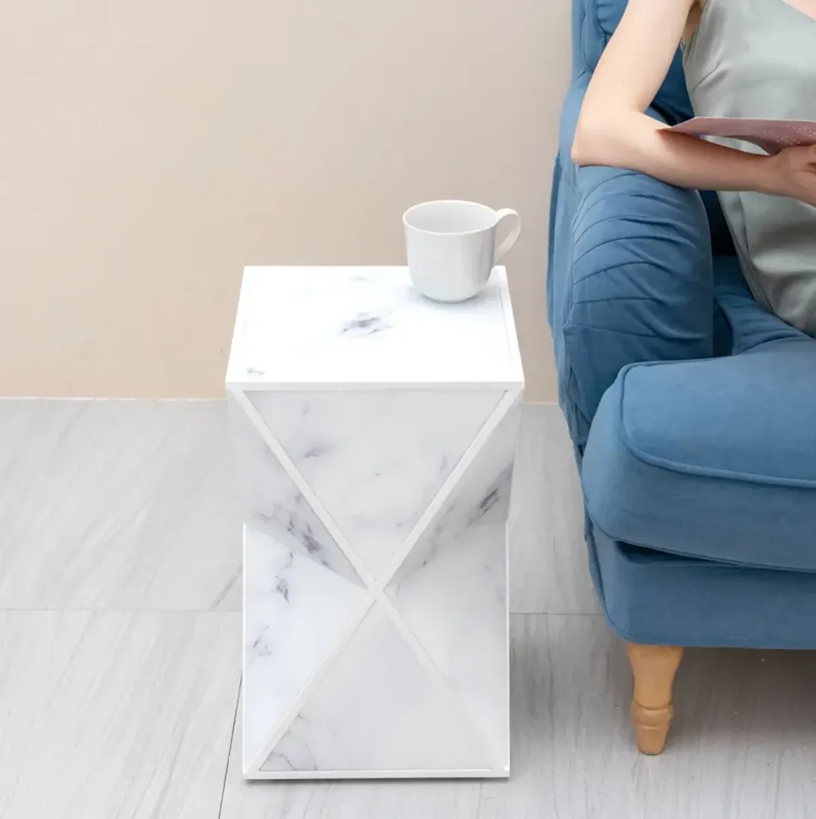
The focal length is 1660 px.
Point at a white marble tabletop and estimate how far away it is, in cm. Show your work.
Location: (367, 331)
Endpoints: (236, 326), (517, 340)
Span in the image = sqrt((517 - 236)^2 + (340 - 326)^2) = 281 px
Real span: about 28.6 cm
Distance = focal length * real span / span in the image = 1660 * 28.6 / 281 = 169.0 cm
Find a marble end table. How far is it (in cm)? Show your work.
Location: (374, 520)
Endpoints: (365, 267), (382, 775)
Span in the image = sqrt((382 - 365)^2 + (775 - 267)^2) = 508 px
Real span: about 52.9 cm
Distance = focal length * real span / span in the image = 1660 * 52.9 / 508 = 172.9 cm
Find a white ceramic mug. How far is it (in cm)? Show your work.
Location: (455, 247)
Endpoints: (410, 272), (515, 212)
Span in the image = sqrt((515 - 410)^2 + (272 - 212)^2) = 121 px
Real span: about 12.6 cm
Distance = focal length * real span / span in the image = 1660 * 12.6 / 121 = 172.9 cm
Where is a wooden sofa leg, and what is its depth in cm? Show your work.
Location: (653, 693)
Endpoints: (650, 754), (655, 646)
Span in the image = sqrt((655 - 650)^2 + (754 - 646)^2) = 108 px
Real span: about 11.7 cm
Distance = focal length * real span / span in the image = 1660 * 11.7 / 108 = 179.8 cm
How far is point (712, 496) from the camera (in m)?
1.591
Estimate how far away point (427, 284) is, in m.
1.736
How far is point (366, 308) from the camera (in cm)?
174.7
